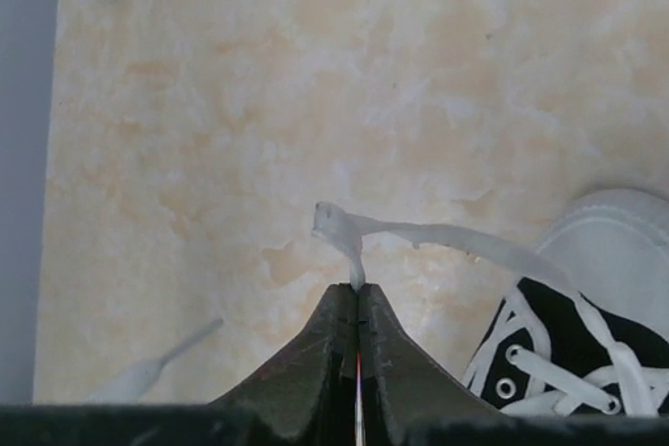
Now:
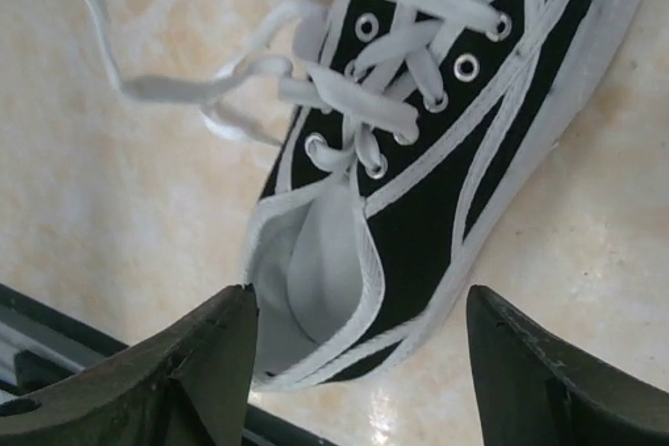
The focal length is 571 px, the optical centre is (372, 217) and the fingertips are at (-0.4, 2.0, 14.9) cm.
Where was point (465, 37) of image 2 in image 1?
[583, 408]
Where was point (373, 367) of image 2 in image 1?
out of view
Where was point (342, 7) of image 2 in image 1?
[485, 365]
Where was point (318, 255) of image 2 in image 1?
out of view
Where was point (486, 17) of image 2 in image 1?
[600, 397]
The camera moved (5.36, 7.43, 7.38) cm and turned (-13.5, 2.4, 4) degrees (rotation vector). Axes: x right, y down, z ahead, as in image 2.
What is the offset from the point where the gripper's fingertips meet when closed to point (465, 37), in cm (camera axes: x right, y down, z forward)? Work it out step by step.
In image 1: (583, 408)
Lens distortion: small
Without the rotation = (583, 408) rotated by (13.5, -2.4, -4) degrees = (555, 252)
Disparity in y = 252 − 37 = 215 px
Pixels from centre = 252 − 217 = 35 px
Depth = (focal length × move down − pixels from centre × move ahead) ÷ disparity = (571 × 7.43 − 35 × 7.38) ÷ 215 = (4242.53 − 258.3) ÷ 215 = 3984.23 ÷ 215 = 18.5 cm
Right of the camera = (x − centre x) × depth ÷ focal length = (465 − 372) × 18.5 ÷ 571 = 3.0 cm
Down from the camera = (y − centre y) × depth ÷ focal length = (37 − 217) × 18.5 ÷ 571 = -5.8 cm
From the fingertips = (right, down, depth) − fingertips = (3.0, -5.8, 18.5) − (-0.4, 2.0, 14.9) = (3.4, -7.8, 3.6) cm
Would closing now pinch that exact spot? no
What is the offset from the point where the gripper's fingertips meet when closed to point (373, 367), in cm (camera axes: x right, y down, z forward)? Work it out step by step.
In image 1: out of view, so can't triangulate
Depth by eye ≈ 22.9 cm
Right of the camera = (x − centre x) × depth ÷ focal length = (373 − 372) × 22.9 ÷ 571 = 0.0 cm
Down from the camera = (y − centre y) × depth ÷ focal length = (367 − 217) × 22.9 ÷ 571 = 6.0 cm
From the fingertips = (right, down, depth) − fingertips = (0.0, 6.0, 22.9) − (-0.4, 2.0, 14.9) = (0.4, 4.0, 8.0) cm
Would closing now pinch that exact spot? no
